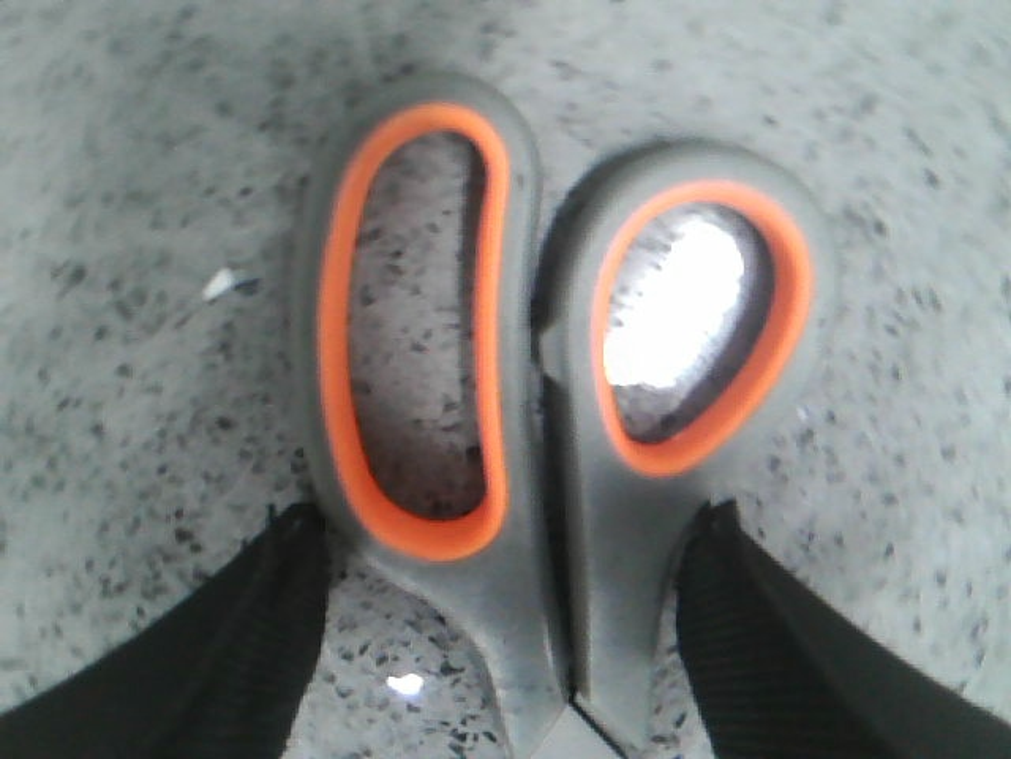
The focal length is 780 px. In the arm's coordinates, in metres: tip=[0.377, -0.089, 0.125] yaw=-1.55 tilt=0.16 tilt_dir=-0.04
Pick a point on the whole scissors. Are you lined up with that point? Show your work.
Whole scissors: pixel (571, 668)
Going straight down, the gripper lands at: (503, 569)
Error right in the image ≈ 0.011 m
Error up in the image ≈ -0.015 m
Image right, in the arm's axes = (cos(yaw), sin(yaw)) = (cos(-1.55), sin(-1.55)) = (0.021, -1.000)
Image up, in the arm's axes = (-sin(yaw), cos(yaw)) = (1.000, 0.021)
Move = error right · image right + error up · image up = 0.011 · (0.021, -1.000) + (-0.015) · (1.000, 0.021) = (-0.015, -0.011) m
New position = tip + move = (0.377, -0.089) + (-0.015, -0.011) = (0.362, -0.100) m
Distance to move = √((-0.015)² + (-0.011)²) = 0.019 m
Lined up (within 0.02 m)? 0.019 < 0.02, so yes
